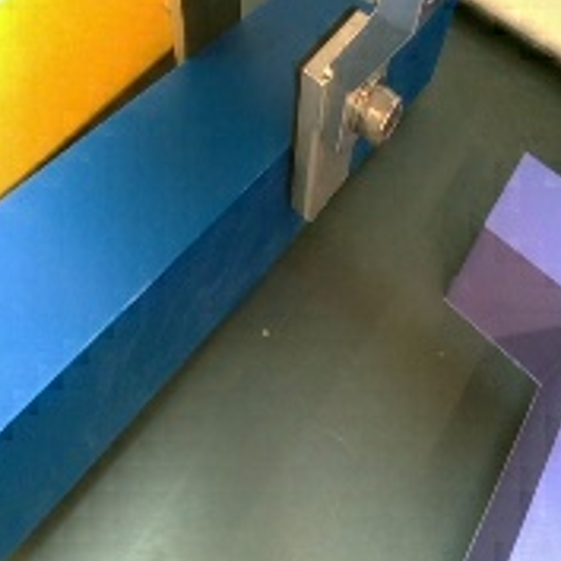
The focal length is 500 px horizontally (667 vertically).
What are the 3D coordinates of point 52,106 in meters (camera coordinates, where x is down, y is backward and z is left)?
(-0.045, -0.162, 0.079)

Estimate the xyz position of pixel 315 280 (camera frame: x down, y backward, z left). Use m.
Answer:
(0.000, -0.166, -0.011)

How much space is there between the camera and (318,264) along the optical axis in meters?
0.169

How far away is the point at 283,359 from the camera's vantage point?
152mm

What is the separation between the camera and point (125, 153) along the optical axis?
0.374ft

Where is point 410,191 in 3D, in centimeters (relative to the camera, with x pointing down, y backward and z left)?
(-2.5, -18.7, -4.8)

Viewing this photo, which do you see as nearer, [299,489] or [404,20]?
[404,20]

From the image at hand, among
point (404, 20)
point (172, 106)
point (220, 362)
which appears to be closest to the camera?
point (404, 20)

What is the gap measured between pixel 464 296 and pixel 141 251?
106 mm

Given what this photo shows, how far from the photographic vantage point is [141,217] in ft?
0.347

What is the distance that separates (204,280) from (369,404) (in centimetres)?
6.1

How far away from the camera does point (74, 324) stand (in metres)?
0.092

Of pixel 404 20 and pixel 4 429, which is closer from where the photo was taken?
pixel 4 429

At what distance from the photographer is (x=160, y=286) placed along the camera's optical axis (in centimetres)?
10.1

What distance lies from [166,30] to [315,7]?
0.073 m

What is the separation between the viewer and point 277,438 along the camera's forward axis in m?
0.142

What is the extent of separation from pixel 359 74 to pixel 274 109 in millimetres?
25

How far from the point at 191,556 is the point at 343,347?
0.063 metres

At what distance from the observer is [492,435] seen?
151mm

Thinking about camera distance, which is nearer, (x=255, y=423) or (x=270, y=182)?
(x=270, y=182)

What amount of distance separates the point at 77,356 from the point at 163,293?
21mm

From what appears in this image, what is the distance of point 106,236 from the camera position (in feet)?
0.335

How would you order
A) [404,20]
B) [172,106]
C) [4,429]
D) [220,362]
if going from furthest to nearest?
1. [220,362]
2. [172,106]
3. [404,20]
4. [4,429]
